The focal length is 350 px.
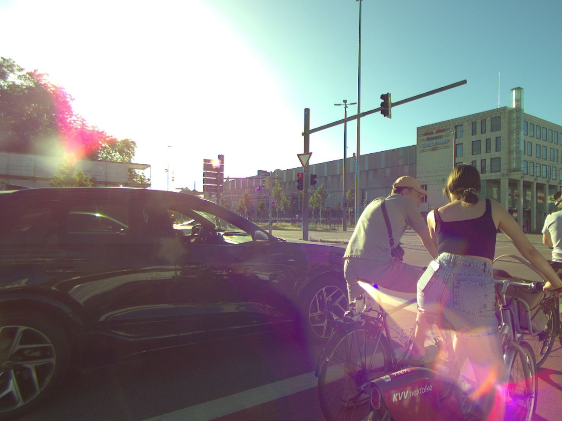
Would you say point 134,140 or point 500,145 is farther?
point 134,140

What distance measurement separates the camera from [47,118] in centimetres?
4751

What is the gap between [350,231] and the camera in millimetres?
2574

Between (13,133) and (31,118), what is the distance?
4862mm

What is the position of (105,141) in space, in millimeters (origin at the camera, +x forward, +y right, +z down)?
(67984, -34020, -12776)

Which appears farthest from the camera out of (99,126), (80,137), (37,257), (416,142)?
(416,142)

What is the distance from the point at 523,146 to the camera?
63.2 metres

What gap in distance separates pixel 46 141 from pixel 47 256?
2242 inches

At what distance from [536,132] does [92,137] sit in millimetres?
79185

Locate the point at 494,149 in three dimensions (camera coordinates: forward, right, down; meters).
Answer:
(60.44, 37.85, -10.38)

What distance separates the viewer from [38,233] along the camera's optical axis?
2.69 m

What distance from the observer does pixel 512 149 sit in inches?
2307

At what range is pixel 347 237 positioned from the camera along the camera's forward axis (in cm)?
253

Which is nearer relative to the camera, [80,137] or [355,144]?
[355,144]

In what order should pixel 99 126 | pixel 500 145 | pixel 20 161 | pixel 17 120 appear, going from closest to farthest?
1. pixel 20 161
2. pixel 17 120
3. pixel 500 145
4. pixel 99 126

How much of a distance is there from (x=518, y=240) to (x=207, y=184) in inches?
1275

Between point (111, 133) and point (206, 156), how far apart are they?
148 ft

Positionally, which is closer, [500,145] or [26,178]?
[26,178]

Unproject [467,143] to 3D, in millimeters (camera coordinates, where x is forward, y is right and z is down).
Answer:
(64378, 35110, -12084)

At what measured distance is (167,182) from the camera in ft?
142

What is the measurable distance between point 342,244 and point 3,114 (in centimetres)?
6014

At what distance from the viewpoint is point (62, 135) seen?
176ft

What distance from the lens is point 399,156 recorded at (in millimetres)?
77297
